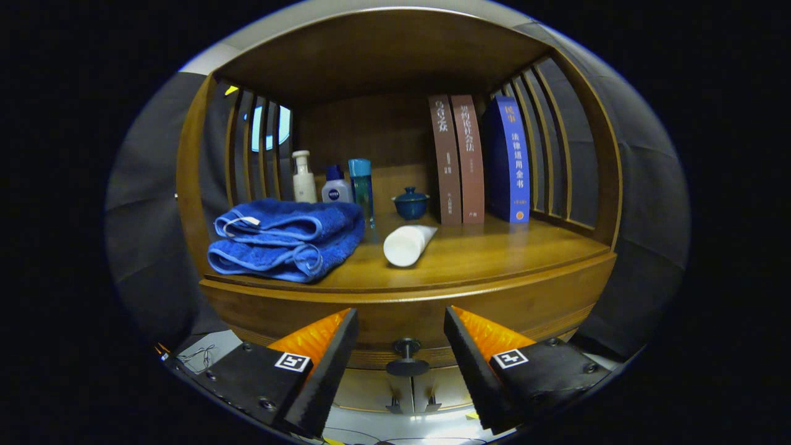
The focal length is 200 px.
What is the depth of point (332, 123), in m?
0.421
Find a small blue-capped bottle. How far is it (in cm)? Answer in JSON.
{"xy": [336, 185], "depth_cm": 36.7}
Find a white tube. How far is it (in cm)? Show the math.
Position in the image: (408, 245)
Opposite edges: (391, 233), (424, 252)
Size in the image = √((424 - 391)² + (252 - 233)²) = 38 px
Physical size ≈ 3.6 cm
Distance from the camera = focal length × physical size / size in the image = 200 × 3.6 / 38 = 18.9 cm
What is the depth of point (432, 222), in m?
0.351
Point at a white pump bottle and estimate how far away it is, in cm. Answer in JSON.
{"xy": [303, 177], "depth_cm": 34.2}
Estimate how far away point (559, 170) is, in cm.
23.7
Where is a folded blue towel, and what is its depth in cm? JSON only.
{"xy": [288, 238], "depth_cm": 17.6}
